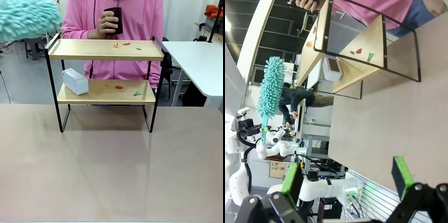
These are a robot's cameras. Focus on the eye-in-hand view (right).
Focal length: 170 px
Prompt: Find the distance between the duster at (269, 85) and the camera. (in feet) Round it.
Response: It's about 2 ft away.

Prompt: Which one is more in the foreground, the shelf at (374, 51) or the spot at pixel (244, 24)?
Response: The shelf at (374, 51) is closest.

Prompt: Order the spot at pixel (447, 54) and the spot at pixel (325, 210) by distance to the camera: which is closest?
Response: The spot at pixel (447, 54) is in front.

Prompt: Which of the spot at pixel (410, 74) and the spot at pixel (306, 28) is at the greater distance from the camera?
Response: My answer is the spot at pixel (306, 28).

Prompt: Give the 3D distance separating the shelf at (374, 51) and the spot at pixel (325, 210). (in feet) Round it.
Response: It comes to 6 ft.

